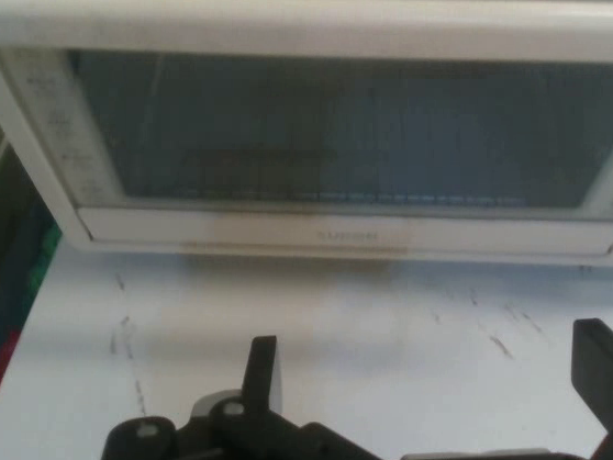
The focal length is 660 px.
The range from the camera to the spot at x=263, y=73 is 382 millimeters.
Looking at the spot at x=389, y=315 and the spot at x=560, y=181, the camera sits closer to the spot at x=560, y=181.
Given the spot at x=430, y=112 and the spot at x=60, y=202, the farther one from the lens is the spot at x=60, y=202.
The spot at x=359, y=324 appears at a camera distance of 524 millimeters.
